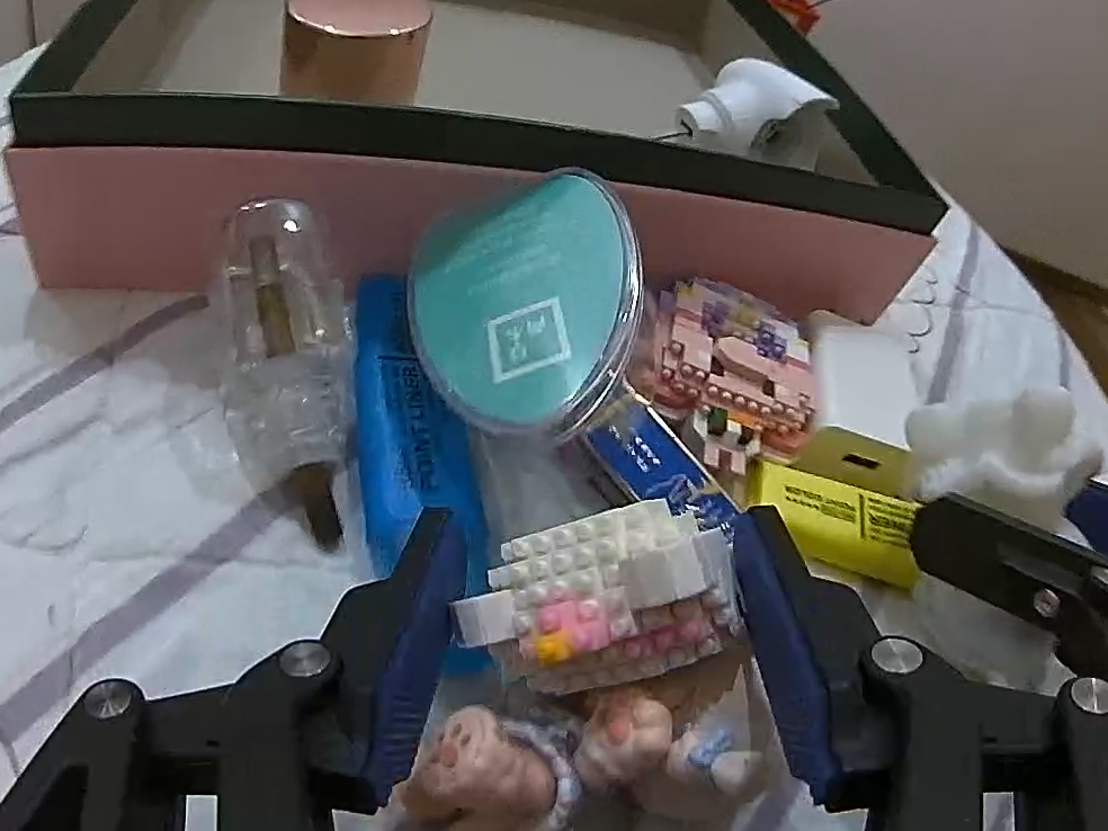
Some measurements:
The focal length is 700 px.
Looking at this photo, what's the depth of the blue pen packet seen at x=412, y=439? About 5.8 inches.
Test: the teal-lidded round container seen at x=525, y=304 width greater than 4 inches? no
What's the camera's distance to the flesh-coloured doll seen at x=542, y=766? 3.7 inches from the camera.
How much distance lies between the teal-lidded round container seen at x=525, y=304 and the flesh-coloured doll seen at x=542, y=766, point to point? That's roughly 3.5 inches.
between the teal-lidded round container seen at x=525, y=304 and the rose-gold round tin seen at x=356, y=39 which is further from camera It's the rose-gold round tin.
